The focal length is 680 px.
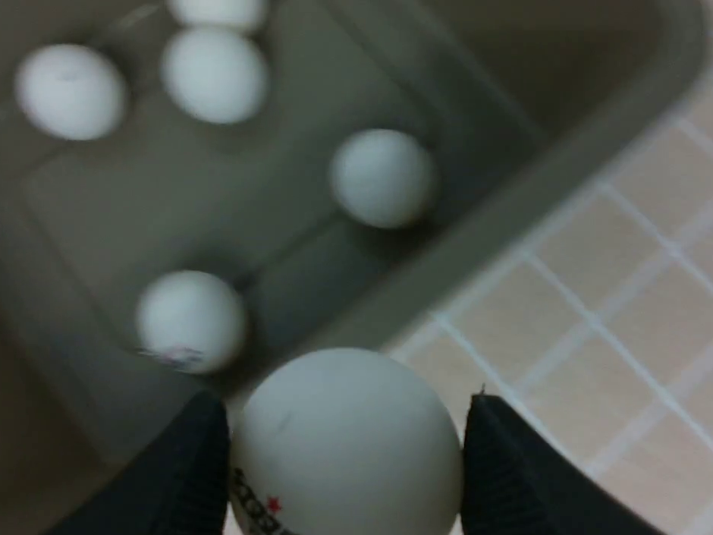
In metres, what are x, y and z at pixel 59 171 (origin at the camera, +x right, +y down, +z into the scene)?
(-0.128, -0.041, 0.292)

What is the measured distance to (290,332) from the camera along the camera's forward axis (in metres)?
0.276

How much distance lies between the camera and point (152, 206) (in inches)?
11.34

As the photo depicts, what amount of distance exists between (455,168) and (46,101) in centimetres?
16.8

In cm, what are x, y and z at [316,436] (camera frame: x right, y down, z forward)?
(-0.6, 2.4, 9.8)

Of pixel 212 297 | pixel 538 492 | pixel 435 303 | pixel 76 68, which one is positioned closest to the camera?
pixel 538 492

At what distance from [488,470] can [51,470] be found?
19.5 centimetres

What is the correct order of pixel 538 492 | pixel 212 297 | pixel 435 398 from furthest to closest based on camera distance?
pixel 212 297
pixel 435 398
pixel 538 492

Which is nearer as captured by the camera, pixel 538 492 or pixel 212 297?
pixel 538 492

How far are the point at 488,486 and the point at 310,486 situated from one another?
1.11 inches

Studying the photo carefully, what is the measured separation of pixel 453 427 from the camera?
0.110 m

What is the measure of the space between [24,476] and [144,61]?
181 millimetres

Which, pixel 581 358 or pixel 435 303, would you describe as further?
pixel 581 358

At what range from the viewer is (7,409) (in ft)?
0.818

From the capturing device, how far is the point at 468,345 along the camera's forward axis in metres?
0.280

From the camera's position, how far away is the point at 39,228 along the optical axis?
285mm

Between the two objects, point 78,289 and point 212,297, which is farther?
point 78,289

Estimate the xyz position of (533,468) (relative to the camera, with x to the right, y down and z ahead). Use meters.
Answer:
(0.023, 0.027, 0.091)

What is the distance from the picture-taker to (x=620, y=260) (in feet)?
0.951

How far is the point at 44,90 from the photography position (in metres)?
0.267

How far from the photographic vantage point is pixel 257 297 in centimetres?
27.9

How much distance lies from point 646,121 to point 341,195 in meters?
0.108

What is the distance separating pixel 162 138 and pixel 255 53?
5.4 cm
